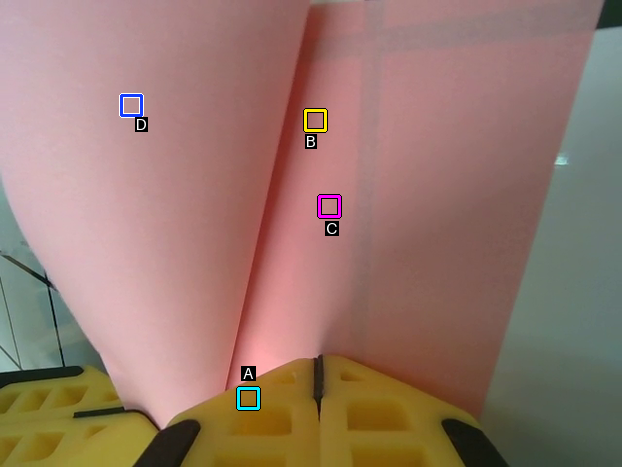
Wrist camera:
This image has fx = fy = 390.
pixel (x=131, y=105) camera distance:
6.7 centimeters.
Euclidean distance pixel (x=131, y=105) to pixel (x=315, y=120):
3.5 centimeters.
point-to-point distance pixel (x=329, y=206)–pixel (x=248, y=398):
4.2 centimeters.
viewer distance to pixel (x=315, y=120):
8.1 centimeters.
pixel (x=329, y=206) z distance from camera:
8.3 centimeters.
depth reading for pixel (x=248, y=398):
7.1 centimeters.
